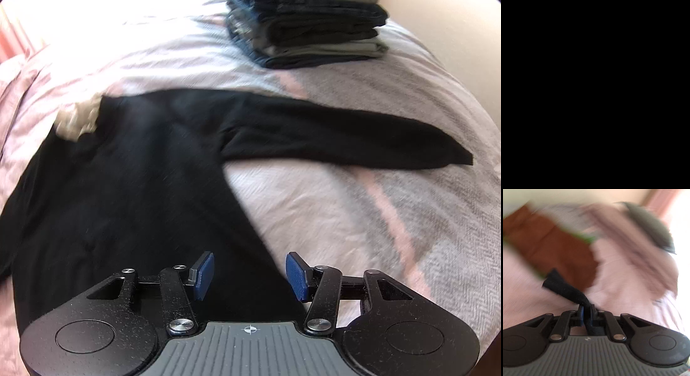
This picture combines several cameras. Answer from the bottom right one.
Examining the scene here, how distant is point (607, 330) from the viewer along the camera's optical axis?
74mm

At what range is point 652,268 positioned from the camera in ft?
1.52

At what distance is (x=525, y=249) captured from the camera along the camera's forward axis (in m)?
0.23

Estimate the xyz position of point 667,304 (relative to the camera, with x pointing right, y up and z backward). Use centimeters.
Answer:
(39.3, -12.0, -49.5)

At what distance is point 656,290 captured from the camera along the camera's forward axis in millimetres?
440

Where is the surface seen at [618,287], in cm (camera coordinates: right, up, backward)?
(7.1, -1.7, -35.0)

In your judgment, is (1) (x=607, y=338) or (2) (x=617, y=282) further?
(2) (x=617, y=282)

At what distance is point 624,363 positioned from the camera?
0.134 feet

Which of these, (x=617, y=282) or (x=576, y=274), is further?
(x=617, y=282)

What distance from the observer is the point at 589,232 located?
0.49 metres

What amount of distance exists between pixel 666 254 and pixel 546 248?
525mm

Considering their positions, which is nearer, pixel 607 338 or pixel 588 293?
pixel 607 338

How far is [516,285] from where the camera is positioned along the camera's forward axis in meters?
0.18

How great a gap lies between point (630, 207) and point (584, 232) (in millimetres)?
319

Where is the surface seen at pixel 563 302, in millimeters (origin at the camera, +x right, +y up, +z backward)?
(-72, -44, -225)

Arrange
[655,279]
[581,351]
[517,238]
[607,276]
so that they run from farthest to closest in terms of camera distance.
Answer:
[655,279]
[607,276]
[517,238]
[581,351]

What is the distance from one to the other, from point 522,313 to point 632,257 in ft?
1.65

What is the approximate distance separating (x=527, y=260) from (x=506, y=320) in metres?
0.16

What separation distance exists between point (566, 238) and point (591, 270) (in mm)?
138

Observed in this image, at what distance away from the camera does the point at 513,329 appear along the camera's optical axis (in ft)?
0.18

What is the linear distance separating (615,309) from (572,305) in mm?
126

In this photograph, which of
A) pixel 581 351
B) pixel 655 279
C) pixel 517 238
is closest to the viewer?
pixel 581 351

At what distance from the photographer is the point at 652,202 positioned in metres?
1.06
